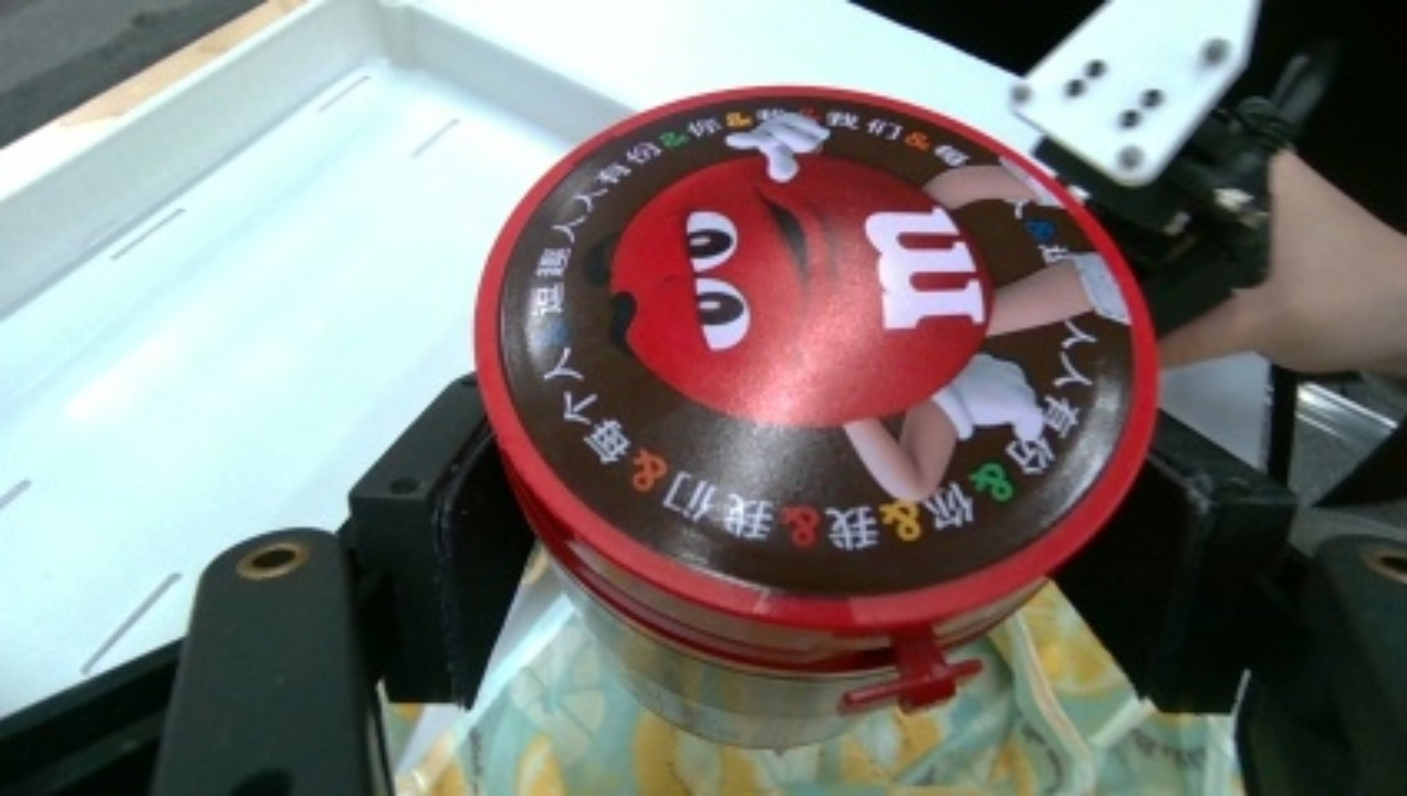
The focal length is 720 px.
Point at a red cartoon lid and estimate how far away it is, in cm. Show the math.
Location: (814, 379)
Edge pixels: (480, 317), (1152, 398)
Size in the image = √((1152 - 480)² + (398 - 317)²) = 677 px
Actual size ≈ 6.6 cm
Distance = focal length · actual size / size in the image = 720 · 6.6 / 677 = 7.0 cm
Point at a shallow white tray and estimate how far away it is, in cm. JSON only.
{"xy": [204, 280], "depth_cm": 29.3}
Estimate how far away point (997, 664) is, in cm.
25.2
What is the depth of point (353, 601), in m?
0.063
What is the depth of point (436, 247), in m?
0.320
